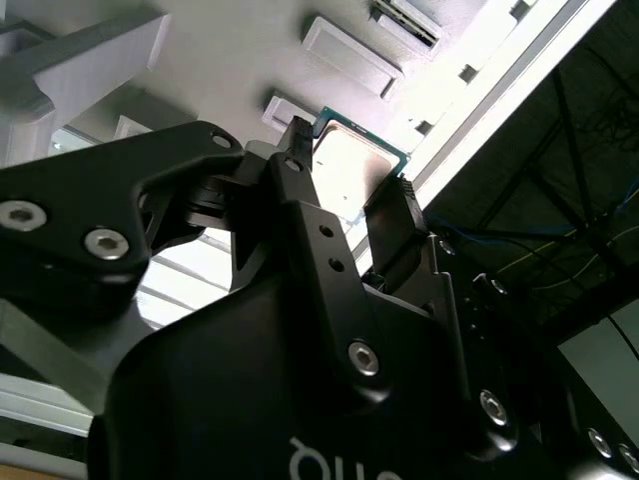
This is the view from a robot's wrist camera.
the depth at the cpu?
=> 15.0 cm
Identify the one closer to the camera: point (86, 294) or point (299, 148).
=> Point (86, 294)
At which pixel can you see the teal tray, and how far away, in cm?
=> Can't see any teal tray
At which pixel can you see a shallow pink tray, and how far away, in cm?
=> Not visible
